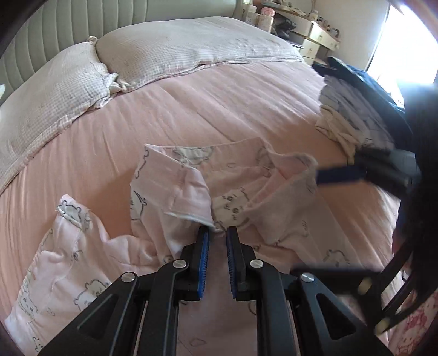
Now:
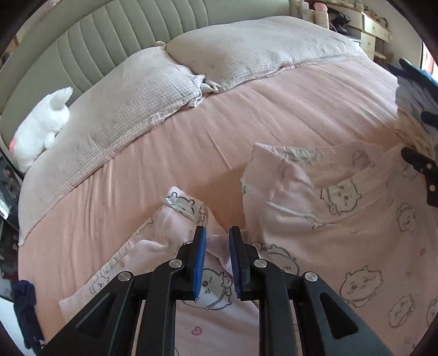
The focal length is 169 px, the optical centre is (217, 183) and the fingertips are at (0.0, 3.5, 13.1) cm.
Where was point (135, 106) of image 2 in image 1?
[47, 108]
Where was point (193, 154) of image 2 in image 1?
[88, 159]
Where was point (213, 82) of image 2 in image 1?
[123, 81]
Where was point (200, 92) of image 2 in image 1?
[108, 92]
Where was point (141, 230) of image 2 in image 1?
[44, 241]
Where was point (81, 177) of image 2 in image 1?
[2, 186]
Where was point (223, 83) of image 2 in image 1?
[132, 82]
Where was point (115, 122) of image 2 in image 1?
[29, 126]
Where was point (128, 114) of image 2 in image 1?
[40, 117]
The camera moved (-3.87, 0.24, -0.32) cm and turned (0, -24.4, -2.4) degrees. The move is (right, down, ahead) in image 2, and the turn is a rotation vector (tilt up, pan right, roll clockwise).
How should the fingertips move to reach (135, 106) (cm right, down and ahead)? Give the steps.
Match in image 1: (47, 108)
Lens distortion: too large to triangulate
Depth ≈ 23.0 cm
Right of the camera ≈ -13.4 cm
Down from the camera ≈ -12.7 cm
From the fingertips = (right, down, depth) − fingertips = (-13.4, -12.7, 23.0) − (0.0, 3.5, 13.1) = (-13.4, -16.2, 9.9) cm
Between the fingers? no
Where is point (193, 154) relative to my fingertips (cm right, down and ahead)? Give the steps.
Match in image 1: (88, 159)
Lens distortion: too large to triangulate
Depth ≈ 18.3 cm
Right of the camera = (x − centre x) × depth / focal length = (193 − 217) × 18.3 / 169 = -2.6 cm
Down from the camera = (y − centre y) × depth / focal length = (154 − 183) × 18.3 / 169 = -3.1 cm
From the fingertips = (right, down, depth) − fingertips = (-2.6, -3.1, 18.3) − (0.0, 3.5, 13.1) = (-2.6, -6.6, 5.2) cm
Between the fingers? no
